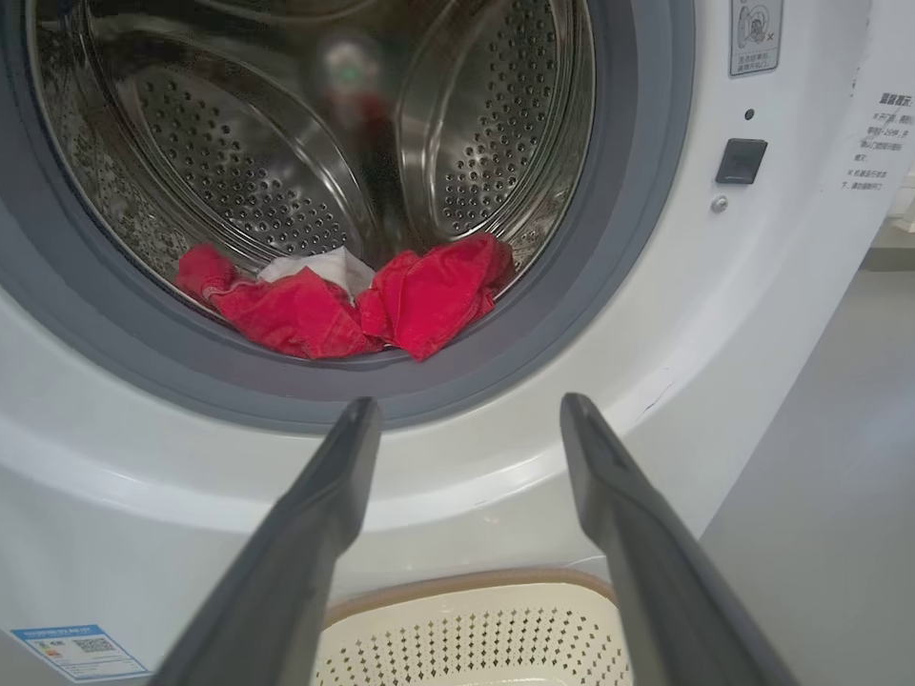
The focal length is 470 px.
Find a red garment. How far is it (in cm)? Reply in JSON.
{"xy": [428, 296], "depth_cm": 32.6}
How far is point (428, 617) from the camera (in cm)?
40.4
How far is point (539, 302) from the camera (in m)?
0.285
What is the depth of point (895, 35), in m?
0.193
